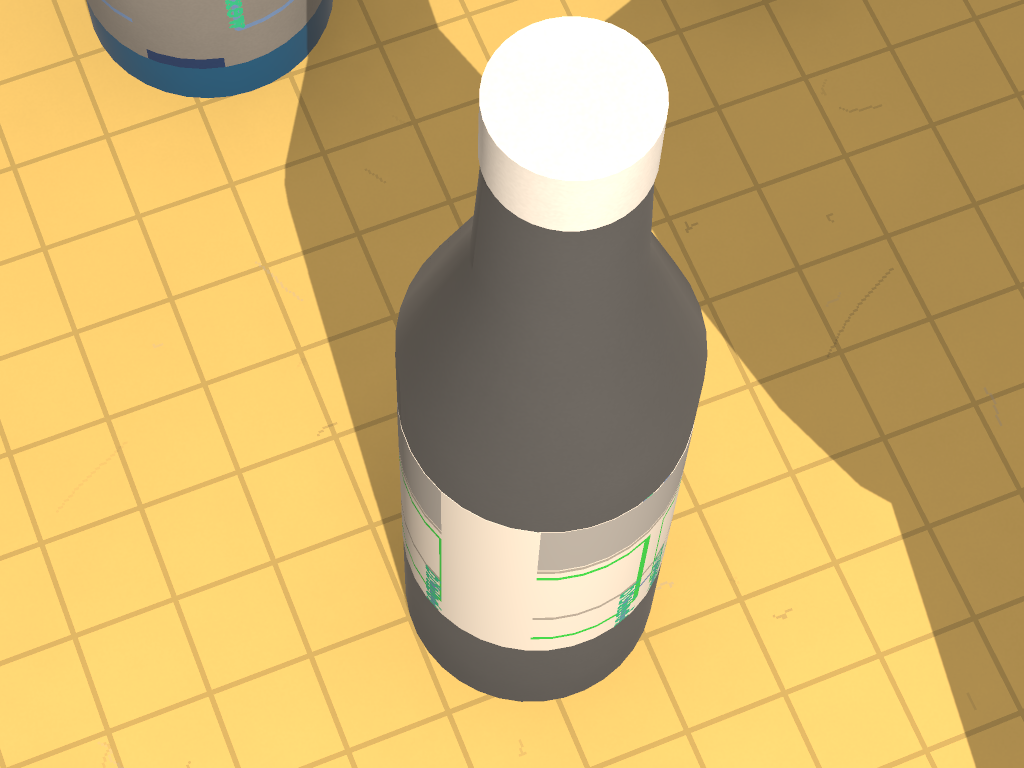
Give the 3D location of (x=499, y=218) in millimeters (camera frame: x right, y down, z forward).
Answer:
(-2, -27, 415)

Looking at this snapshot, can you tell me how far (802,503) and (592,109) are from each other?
0.791 feet

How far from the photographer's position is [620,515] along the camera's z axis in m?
0.49

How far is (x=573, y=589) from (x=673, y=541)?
93mm

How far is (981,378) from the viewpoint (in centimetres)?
63.3

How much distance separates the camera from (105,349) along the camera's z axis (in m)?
0.63

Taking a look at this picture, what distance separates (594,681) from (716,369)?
0.09 m

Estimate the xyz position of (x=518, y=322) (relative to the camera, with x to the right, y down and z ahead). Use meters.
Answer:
(0.001, -0.011, 0.440)

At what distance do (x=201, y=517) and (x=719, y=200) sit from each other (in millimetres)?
157

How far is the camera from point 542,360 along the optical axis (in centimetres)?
44.5

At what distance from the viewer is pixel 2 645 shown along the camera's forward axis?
0.60 m

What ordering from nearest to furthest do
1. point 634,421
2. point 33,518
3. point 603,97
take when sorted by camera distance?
point 603,97
point 634,421
point 33,518

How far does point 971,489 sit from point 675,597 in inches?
3.12

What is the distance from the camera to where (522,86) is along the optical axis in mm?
398

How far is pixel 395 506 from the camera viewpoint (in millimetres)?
616

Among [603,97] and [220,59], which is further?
[220,59]

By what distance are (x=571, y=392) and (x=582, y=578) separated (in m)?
0.08

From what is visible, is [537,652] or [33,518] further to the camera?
[33,518]

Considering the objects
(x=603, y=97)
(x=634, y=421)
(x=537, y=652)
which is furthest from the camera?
(x=537, y=652)

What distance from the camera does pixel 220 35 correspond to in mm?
633

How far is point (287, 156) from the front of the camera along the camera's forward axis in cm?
65.4

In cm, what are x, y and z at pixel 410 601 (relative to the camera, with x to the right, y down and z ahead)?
(-2.4, 5.1, 59.3)

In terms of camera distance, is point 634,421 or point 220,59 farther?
point 220,59
